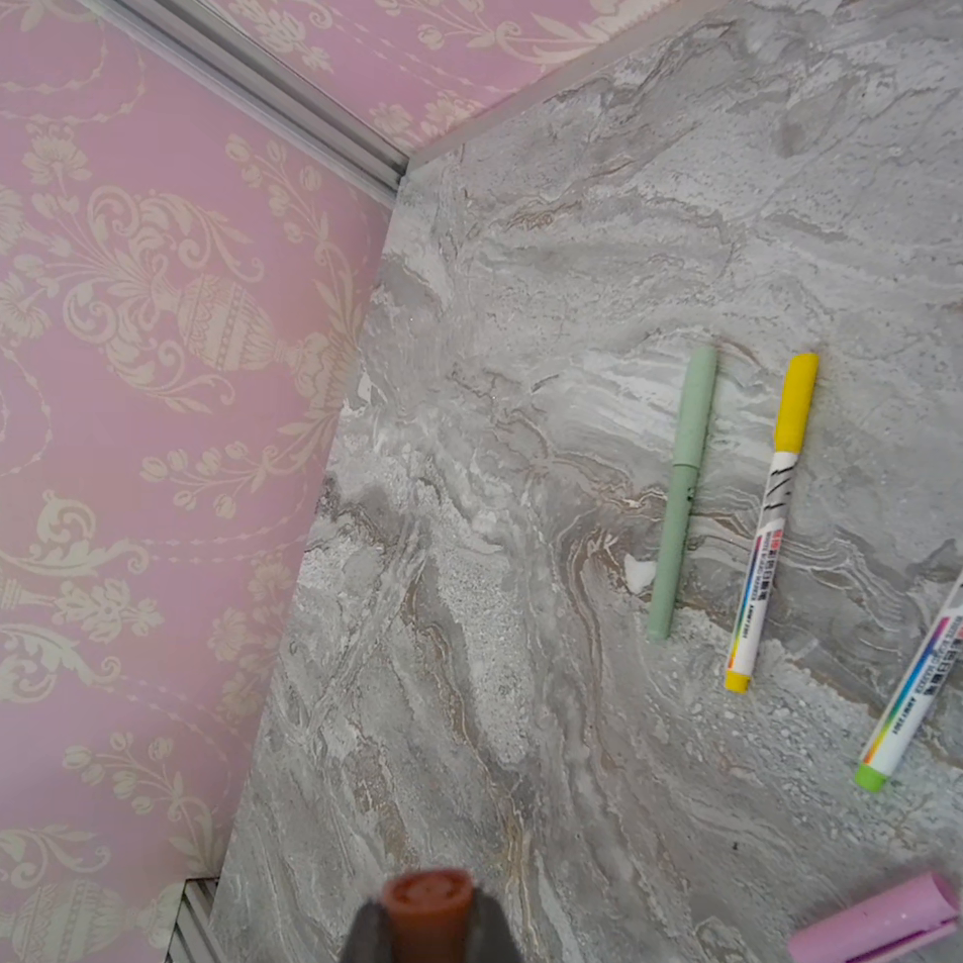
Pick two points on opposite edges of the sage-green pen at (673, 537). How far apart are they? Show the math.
Real size ≈ 13.8 cm
Edges: (656, 641), (705, 346)
Size in pixels = √((705 − 656)² + (641 − 346)²) = 299 px
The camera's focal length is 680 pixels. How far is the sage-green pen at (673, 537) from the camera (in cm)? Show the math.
Depth = focal length × real size / size in pixels = 680 × 13.8 / 299 = 31.4 cm
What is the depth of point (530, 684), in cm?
39.5
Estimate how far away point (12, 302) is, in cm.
55.8
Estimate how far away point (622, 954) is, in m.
0.315
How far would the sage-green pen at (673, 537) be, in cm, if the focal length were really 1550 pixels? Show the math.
Depth = focal length × real size / size in pixels = 1550 × 13.8 / 299 = 71.5 cm
